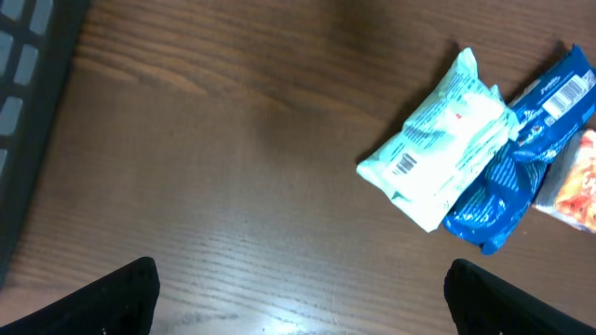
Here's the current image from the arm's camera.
Out of the barcode at (406,164) and the blue packet at (553,107), the TCP is closer to the barcode.
